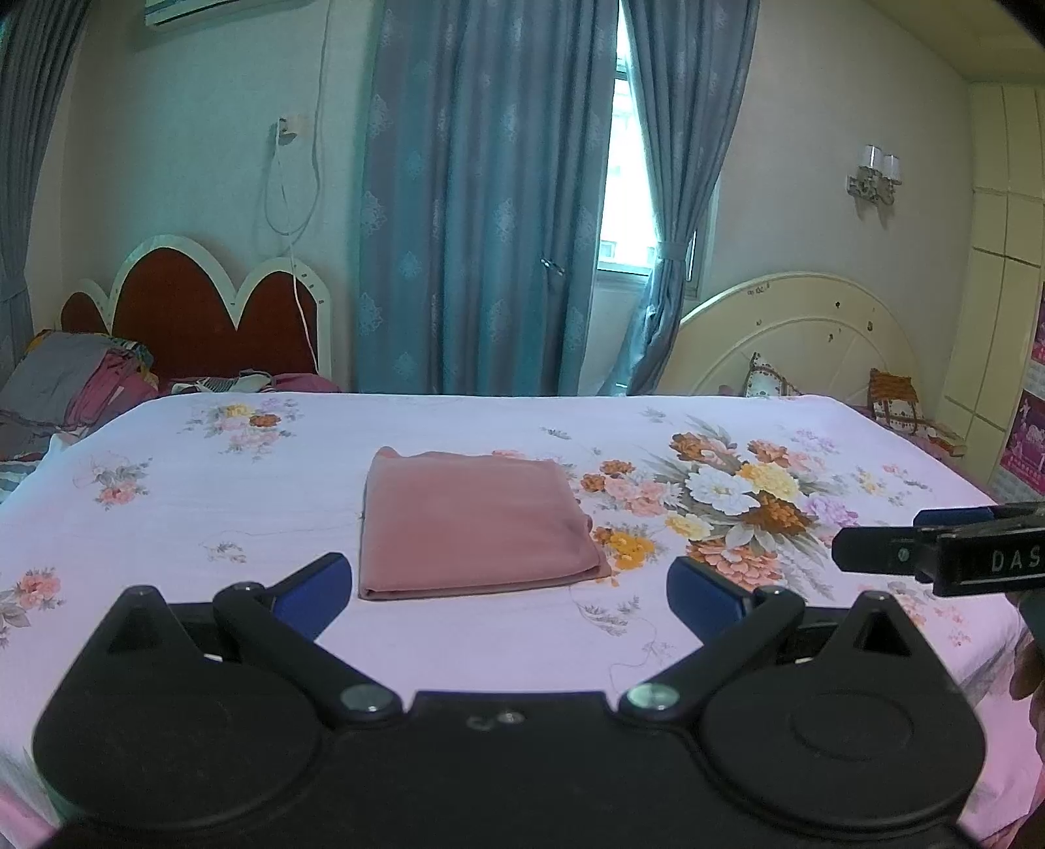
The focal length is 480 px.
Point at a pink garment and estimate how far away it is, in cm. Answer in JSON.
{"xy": [473, 522], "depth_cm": 53.9}
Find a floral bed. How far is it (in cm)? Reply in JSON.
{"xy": [195, 522], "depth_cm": 47.6}
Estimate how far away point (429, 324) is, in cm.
166.3
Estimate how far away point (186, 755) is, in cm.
4.0
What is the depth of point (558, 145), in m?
1.439
